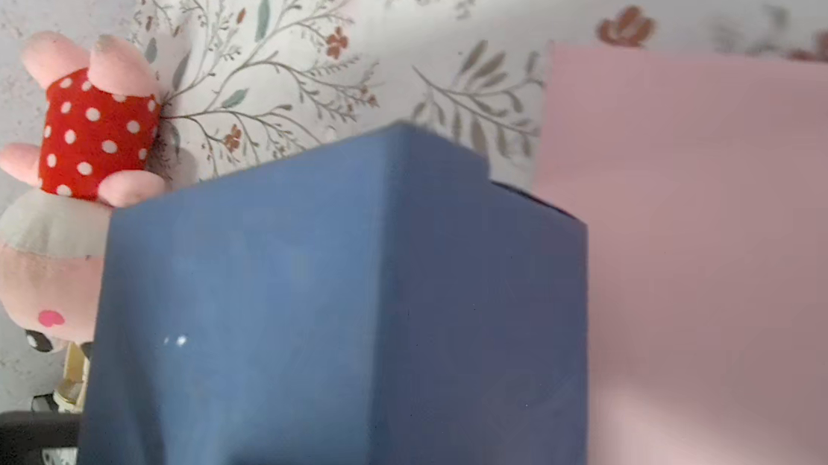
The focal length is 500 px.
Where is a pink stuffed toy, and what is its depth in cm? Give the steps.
Location: (86, 176)
Opposite edges: (69, 341), (89, 52)
Span in pixels = √((89 − 69)² + (341 − 52)²) = 290 px
Actual span ≈ 17.8 cm
Distance = focal length × actual span / span in pixels = 500 × 17.8 / 290 = 30.7 cm
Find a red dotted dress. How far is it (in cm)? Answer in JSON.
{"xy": [101, 129], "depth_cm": 31.7}
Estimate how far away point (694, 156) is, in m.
0.134
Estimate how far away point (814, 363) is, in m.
0.114
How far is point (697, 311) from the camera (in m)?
0.130
